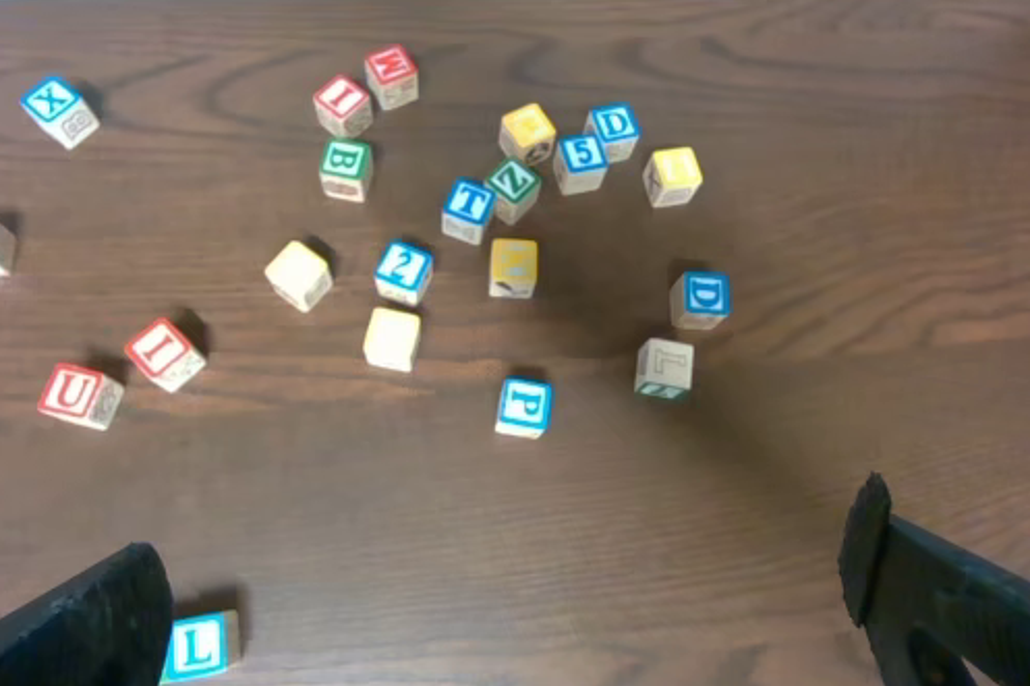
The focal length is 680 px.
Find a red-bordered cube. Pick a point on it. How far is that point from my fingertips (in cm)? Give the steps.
Where the fingertips would meet: pixel (493, 594), depth ≈ 9.5 cm
Red-bordered cube: pixel (79, 398), depth ≈ 39.9 cm
Ahead = object depth − fingertip depth = 39.9 − 9.5 = 30.4 cm
Right of the fingertips ≈ -24.8 cm
Down from the fingertips ≈ -0.4 cm
Straight-line distance = √(ahead² + right² + down²) = √(30.4² + (-24.8)² + (-0.4)²) = 39.2 cm
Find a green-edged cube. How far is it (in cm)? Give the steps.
Location: (347, 156)
Opposite edges: (342, 197), (351, 139)
Apparent span = √((351 − 342)² + (197 − 139)²) = 59 px
True span ≈ 4.0 cm
Distance from the camera = focal length × true span / apparent span = 680 × 4.0 / 59 = 46.1 cm
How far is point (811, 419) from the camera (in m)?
0.47
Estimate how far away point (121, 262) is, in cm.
46.1
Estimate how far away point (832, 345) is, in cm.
48.6
